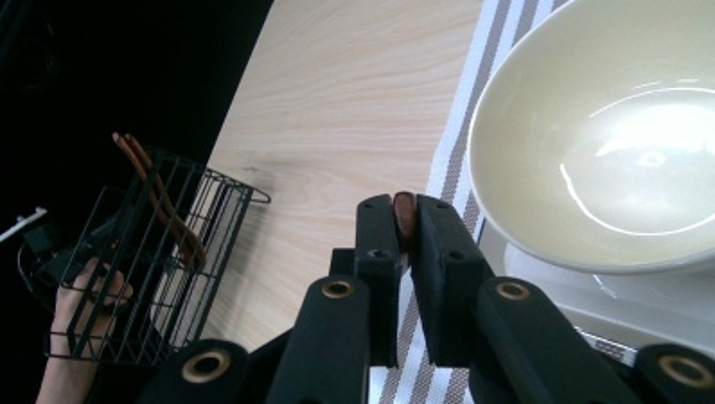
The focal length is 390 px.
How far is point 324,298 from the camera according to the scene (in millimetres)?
68

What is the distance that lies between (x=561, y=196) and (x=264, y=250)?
0.318 meters

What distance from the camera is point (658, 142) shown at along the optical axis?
0.175 meters

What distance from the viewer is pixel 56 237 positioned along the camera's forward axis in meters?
0.493

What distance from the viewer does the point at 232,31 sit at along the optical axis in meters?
1.169

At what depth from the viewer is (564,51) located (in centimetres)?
17.6

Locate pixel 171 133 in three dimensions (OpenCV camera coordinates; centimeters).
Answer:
(-54.0, -19.8, 113.2)

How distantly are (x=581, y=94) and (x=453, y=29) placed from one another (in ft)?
0.548

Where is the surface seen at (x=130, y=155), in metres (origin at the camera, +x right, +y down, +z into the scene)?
(-0.205, -0.042, 0.352)

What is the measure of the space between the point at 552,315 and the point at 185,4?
1.294m

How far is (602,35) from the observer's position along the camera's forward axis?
0.168 metres

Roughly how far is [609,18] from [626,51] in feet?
0.058

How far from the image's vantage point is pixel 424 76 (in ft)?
1.083

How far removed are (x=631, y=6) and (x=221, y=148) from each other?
591mm

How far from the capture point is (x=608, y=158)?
186 millimetres

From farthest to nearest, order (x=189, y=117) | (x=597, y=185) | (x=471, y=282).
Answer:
(x=189, y=117)
(x=597, y=185)
(x=471, y=282)

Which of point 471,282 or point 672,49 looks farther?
point 672,49

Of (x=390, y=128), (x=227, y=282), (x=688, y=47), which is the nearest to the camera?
(x=688, y=47)

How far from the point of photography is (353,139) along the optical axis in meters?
0.376

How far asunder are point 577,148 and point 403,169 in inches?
5.49

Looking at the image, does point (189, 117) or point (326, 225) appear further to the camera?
point (189, 117)

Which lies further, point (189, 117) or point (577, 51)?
point (189, 117)

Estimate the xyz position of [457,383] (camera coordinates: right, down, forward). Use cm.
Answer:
(5.6, 10.2, 21.9)
